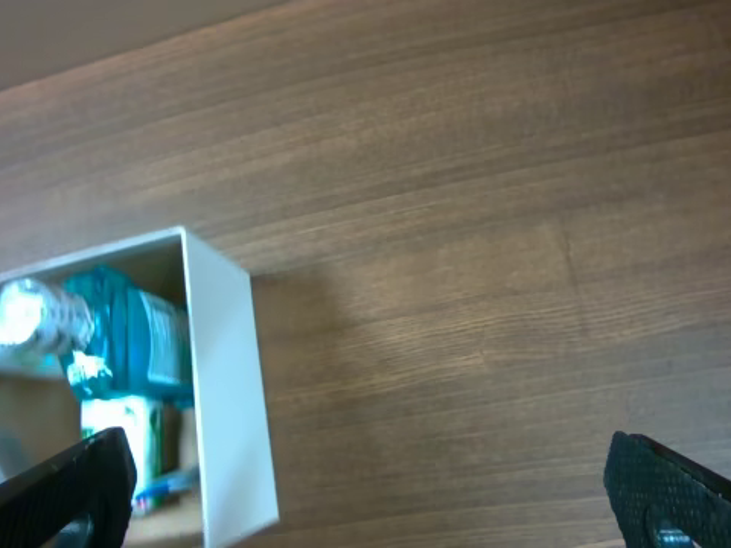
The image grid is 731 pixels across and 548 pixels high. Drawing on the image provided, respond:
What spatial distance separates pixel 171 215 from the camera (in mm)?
440

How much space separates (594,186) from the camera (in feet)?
1.23

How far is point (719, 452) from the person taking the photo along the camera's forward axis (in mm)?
307

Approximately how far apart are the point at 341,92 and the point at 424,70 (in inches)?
2.98

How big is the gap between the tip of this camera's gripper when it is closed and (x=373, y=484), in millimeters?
272

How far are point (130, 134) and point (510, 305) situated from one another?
1.261 ft

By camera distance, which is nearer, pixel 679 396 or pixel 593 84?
pixel 679 396

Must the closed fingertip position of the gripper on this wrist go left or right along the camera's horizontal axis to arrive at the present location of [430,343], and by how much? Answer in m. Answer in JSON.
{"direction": "right", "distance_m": 0.045}

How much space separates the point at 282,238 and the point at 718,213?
1.093 ft

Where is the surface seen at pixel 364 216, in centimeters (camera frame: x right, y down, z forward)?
(0.0, -4.6, 40.4)

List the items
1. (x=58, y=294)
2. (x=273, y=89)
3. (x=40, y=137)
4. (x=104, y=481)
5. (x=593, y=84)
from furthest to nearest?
(x=40, y=137)
(x=273, y=89)
(x=593, y=84)
(x=58, y=294)
(x=104, y=481)

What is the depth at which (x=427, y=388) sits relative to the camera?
355 millimetres

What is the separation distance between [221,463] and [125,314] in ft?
0.33

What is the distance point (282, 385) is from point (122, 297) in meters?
0.14

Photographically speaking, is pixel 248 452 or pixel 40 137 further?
pixel 40 137

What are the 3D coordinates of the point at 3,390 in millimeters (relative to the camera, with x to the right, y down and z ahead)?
(-265, 86, 369)

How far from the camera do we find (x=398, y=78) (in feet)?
1.44

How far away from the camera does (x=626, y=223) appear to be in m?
0.36

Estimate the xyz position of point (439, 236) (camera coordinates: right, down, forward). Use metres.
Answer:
(0.058, -0.029, 0.387)

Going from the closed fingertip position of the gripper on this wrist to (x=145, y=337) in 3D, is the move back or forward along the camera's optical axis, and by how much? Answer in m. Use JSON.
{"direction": "forward", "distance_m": 0.194}

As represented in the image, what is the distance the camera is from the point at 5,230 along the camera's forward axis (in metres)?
0.47

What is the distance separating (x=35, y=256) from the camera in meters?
0.46

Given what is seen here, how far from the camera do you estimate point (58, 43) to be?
0.49 meters

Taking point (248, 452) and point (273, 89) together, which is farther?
point (273, 89)

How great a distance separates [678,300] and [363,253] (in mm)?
232

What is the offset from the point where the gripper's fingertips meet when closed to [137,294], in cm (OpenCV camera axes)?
(-13.7, -2.2, 20.1)

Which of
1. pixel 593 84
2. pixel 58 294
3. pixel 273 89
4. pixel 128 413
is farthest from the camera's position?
pixel 273 89
